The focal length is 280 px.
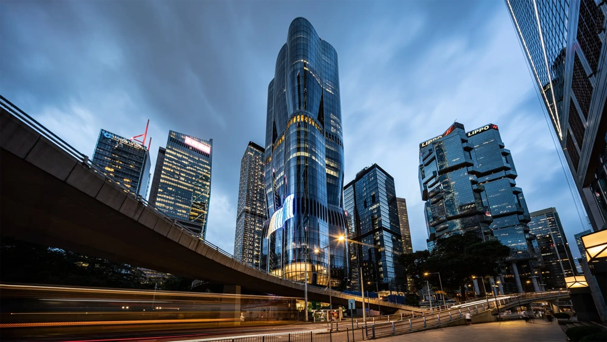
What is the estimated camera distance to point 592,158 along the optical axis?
2541cm

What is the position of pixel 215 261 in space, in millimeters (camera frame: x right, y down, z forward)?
(-8798, 9035, 28016)

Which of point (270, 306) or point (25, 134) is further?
point (270, 306)

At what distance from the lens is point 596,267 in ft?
40.6

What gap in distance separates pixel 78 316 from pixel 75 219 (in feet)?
18.4

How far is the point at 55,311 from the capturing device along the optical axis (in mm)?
14117

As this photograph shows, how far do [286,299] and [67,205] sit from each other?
32.9 m

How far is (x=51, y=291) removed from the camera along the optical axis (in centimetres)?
1403

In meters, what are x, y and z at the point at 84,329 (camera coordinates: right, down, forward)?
(-11.74, 8.47, 15.02)

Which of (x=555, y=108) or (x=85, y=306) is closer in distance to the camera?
(x=85, y=306)

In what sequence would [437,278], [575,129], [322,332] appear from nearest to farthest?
[322,332] < [575,129] < [437,278]

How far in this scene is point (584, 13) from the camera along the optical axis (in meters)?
16.4

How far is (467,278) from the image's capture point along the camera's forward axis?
6938cm

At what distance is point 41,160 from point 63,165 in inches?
36.2

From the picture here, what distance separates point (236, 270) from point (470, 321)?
88.6 feet

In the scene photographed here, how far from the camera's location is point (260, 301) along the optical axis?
35656mm

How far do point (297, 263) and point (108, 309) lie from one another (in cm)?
6590

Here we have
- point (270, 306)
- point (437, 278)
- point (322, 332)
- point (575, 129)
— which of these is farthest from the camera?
point (437, 278)

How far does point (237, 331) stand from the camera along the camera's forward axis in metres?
22.8

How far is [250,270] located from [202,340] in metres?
20.9

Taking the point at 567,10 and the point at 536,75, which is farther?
the point at 536,75

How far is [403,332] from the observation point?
24266 millimetres

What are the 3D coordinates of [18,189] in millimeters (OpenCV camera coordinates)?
(-14287, 905, 14031)
